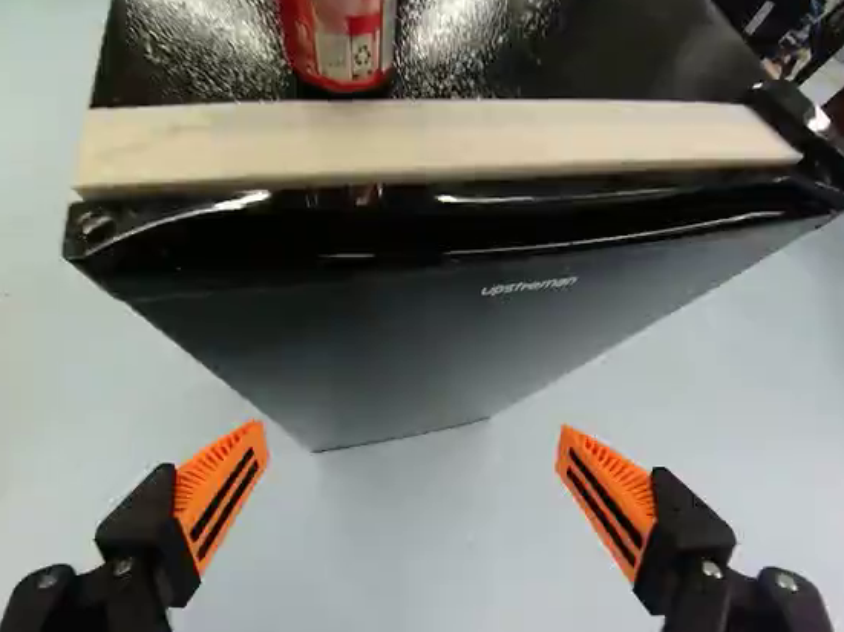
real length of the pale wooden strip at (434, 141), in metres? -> The physical length of the pale wooden strip at (434, 141) comes to roughly 0.425 m.
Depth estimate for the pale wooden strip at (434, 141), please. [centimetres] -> The distance from the camera to the pale wooden strip at (434, 141) is 20.0 cm.
